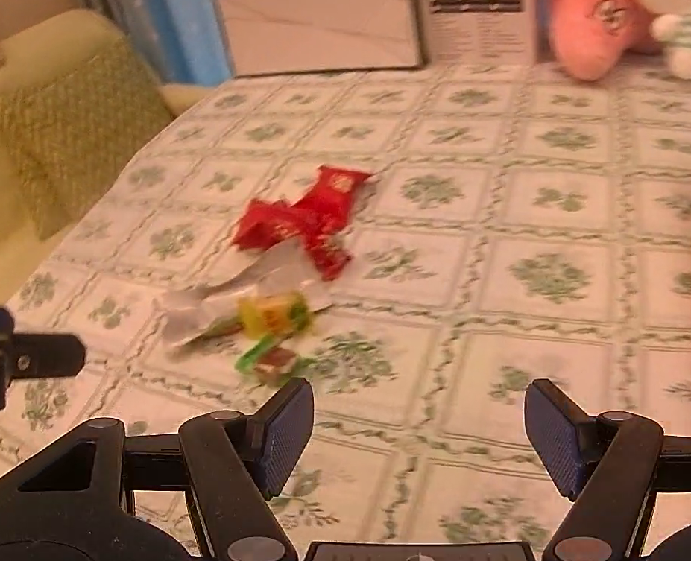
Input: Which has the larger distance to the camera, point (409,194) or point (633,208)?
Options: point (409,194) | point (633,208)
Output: point (409,194)
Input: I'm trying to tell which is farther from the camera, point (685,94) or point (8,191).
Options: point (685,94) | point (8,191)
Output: point (8,191)
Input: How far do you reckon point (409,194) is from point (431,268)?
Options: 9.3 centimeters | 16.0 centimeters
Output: 9.3 centimeters
